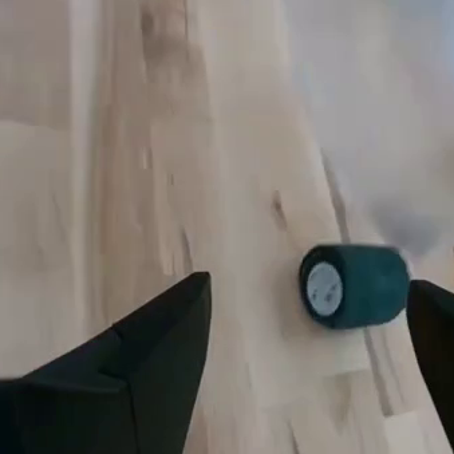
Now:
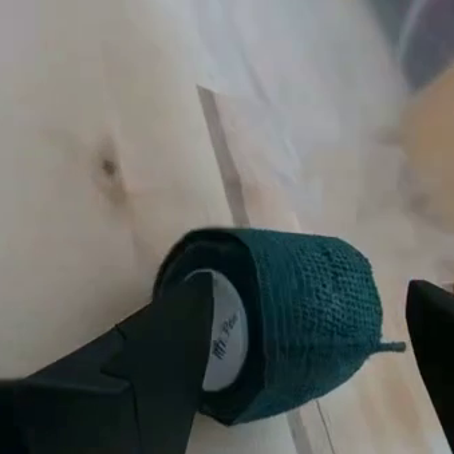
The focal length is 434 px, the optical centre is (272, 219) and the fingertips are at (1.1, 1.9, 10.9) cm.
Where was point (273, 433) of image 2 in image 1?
[355, 335]
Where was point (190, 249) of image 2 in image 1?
[318, 254]
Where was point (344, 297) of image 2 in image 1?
[391, 279]
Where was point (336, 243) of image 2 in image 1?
[389, 253]
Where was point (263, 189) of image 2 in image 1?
[356, 213]
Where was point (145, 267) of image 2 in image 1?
[295, 257]
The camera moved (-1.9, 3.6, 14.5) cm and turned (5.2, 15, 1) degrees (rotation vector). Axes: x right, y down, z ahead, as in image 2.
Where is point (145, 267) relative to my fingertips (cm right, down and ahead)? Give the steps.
In image 1: (295, 257)
Lens distortion: small
Without the rotation = (295, 257) rotated by (-5.2, -15, -1) degrees = (181, 299)
Shift in x = 181 - 145 = 36 px
Pixels from centre = 181 - 272 = -91 px
Depth = (focal length * move right - pixels from centre * move ahead) / shift = (434 * (-1.9) - (-91) * 14.5) / 36 = (-824.6 - (-1319.5)) / 36 = 494.9 / 36 = 13.7 cm
Right of the camera = (x - centre x) * depth / focal length = (145 - 272) * 13.7 / 434 = -4.0 cm
Down from the camera = (y - centre y) * depth / focal length = (267 - 219) * 13.7 / 434 = 1.5 cm
From the fingertips = (right, down, depth) - fingertips = (-4.0, 1.5, 13.7) - (1.1, 1.9, 10.9) = (-5.1, -0.4, 2.8) cm
If I closed now, would that point be between the fingertips? no
